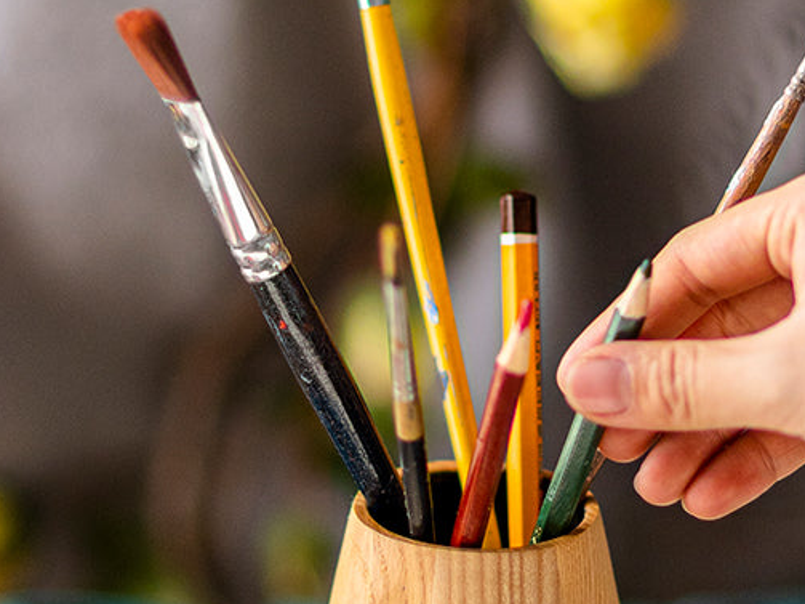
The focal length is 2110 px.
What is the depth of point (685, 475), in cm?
47.0
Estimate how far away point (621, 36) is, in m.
0.744
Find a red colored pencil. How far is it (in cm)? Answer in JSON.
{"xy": [495, 434], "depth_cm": 41.8}
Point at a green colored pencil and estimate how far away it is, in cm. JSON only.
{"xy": [586, 428], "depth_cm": 42.9}
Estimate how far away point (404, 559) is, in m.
0.427
